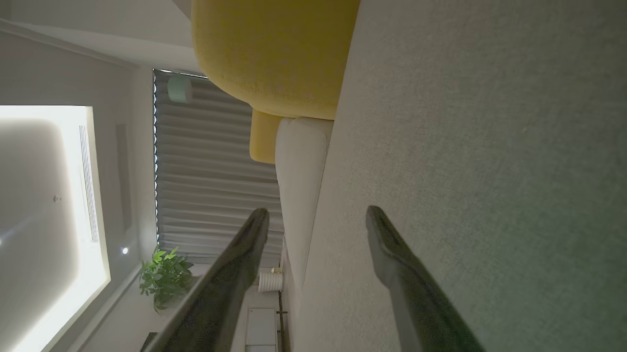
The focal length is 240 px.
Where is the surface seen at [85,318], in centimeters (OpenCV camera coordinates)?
(-272.0, 146.6, 274.0)

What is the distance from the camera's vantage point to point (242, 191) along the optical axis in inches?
156.67

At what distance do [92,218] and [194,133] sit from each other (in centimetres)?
167.9

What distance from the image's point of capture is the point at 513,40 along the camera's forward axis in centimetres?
11.4

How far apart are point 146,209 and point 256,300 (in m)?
2.280

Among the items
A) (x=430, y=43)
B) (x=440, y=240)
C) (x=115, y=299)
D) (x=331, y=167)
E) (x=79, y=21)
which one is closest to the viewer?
(x=440, y=240)

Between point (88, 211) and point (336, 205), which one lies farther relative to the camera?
point (88, 211)

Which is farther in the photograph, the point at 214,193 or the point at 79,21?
the point at 214,193

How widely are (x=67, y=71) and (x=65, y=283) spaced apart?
2.241m

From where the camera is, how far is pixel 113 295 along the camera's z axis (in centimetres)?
326.5

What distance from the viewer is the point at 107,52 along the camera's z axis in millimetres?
2297

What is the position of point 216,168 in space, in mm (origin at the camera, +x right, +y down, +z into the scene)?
(-1535, -430, 3800)

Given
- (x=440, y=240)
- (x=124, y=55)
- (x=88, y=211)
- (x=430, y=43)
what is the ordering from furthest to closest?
(x=88, y=211) → (x=124, y=55) → (x=430, y=43) → (x=440, y=240)

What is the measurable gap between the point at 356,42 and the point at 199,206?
4.099 meters

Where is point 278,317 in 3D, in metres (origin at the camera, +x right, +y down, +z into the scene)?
(-0.429, 1.495, 2.945)

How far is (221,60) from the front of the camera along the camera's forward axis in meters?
0.485

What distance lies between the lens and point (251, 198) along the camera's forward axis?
404.2cm

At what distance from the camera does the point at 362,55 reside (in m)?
0.311

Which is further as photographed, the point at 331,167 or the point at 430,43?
the point at 331,167

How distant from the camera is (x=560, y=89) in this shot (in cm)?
9.4

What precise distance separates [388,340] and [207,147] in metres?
3.974

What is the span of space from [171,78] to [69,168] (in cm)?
148.6

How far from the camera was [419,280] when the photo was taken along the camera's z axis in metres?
0.070
